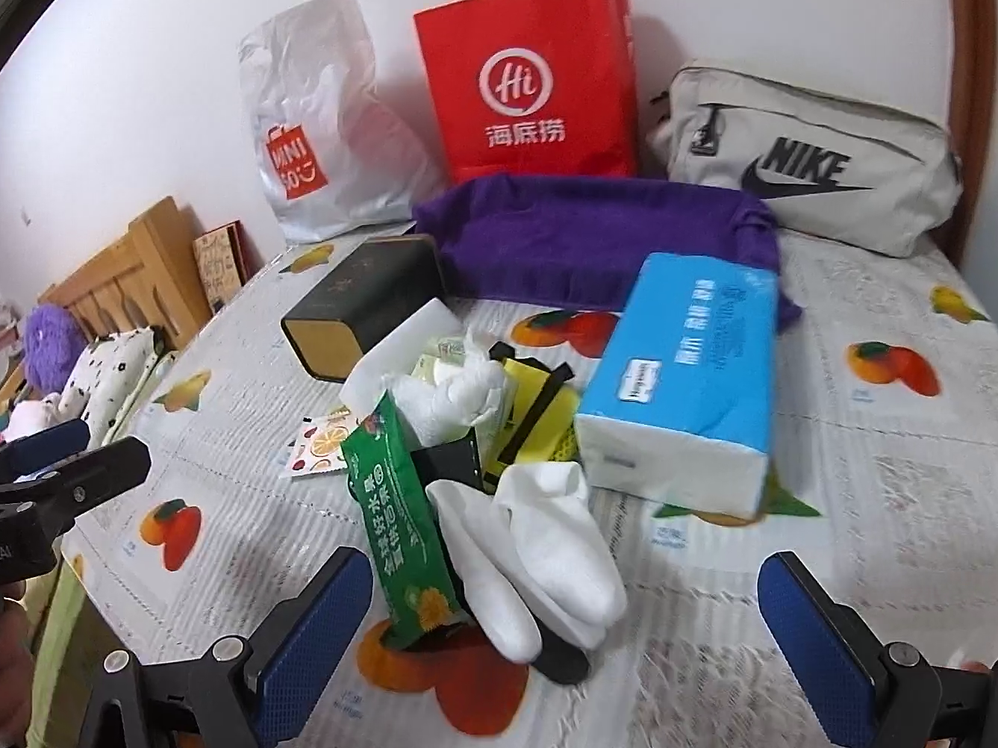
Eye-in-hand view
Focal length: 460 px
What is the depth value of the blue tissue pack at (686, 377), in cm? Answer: 20.5 cm
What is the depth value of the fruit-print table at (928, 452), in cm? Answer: 22.3 cm
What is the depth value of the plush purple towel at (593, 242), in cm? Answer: 41.9 cm
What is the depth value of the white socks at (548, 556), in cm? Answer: 16.7 cm
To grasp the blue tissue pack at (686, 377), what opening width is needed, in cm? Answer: 8.4 cm
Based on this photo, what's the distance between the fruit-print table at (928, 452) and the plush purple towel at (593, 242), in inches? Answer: 13.4 in
